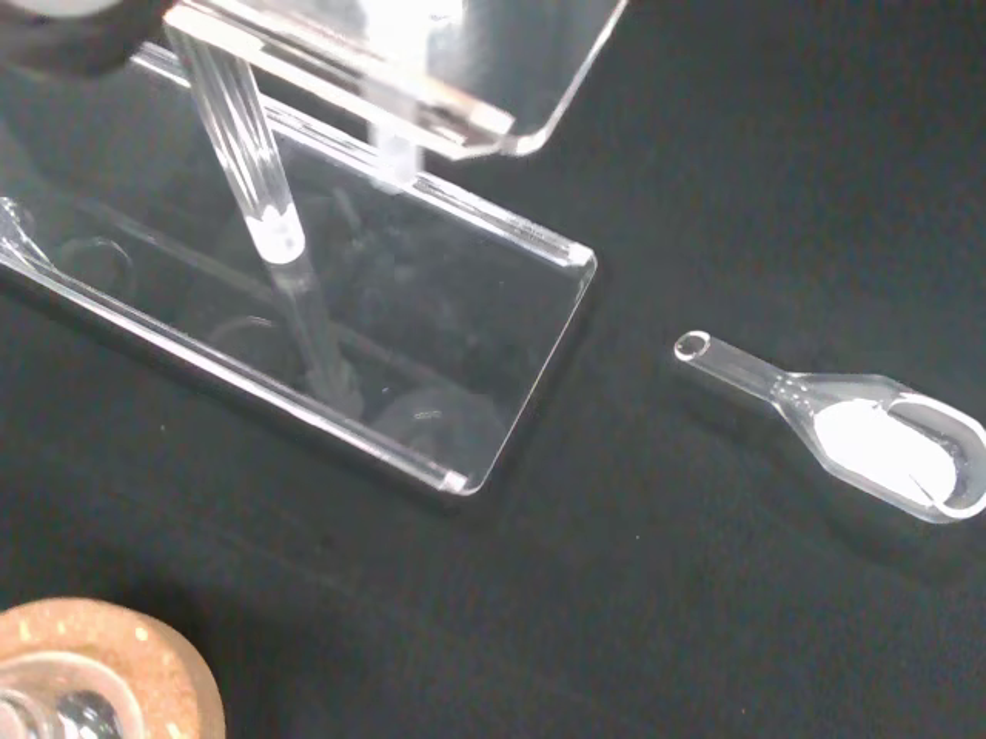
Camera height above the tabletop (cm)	29.4
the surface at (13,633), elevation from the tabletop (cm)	2.6
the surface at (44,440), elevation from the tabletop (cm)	0.0
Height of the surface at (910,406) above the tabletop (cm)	1.9
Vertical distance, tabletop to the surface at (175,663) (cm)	2.6
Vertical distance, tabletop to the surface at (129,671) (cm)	2.6
